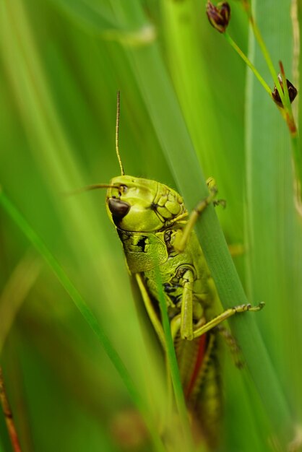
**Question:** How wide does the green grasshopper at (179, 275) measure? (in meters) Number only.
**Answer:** 0.006

